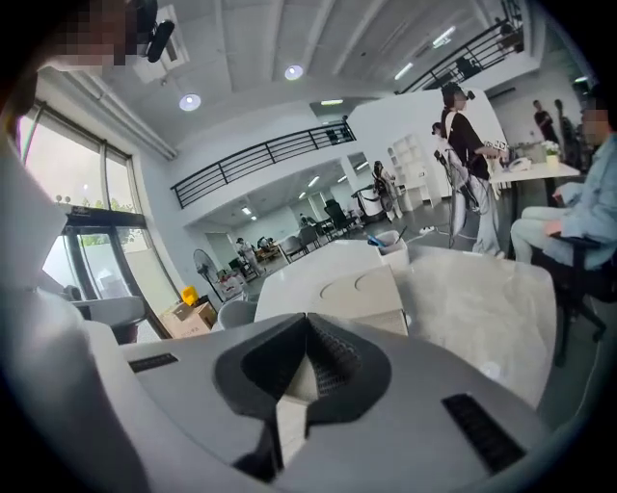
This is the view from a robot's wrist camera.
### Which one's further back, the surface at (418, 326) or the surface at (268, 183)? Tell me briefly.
The surface at (268, 183).

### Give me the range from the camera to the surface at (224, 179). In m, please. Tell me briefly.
3.65 m or so.

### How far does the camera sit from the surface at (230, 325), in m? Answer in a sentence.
I'd estimate 0.57 m.

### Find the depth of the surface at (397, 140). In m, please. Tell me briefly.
About 2.99 m from the camera.

